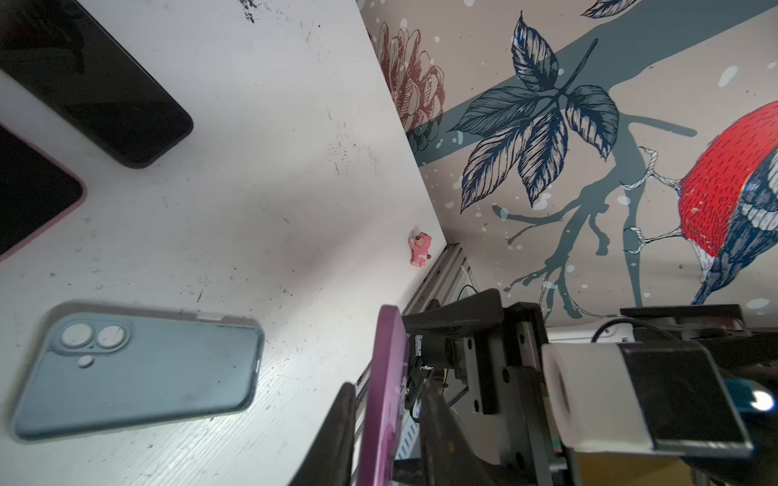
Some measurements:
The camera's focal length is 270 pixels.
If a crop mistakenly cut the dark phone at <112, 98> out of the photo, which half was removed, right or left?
Left.
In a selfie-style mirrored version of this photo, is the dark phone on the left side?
No.
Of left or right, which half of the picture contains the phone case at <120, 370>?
Left.
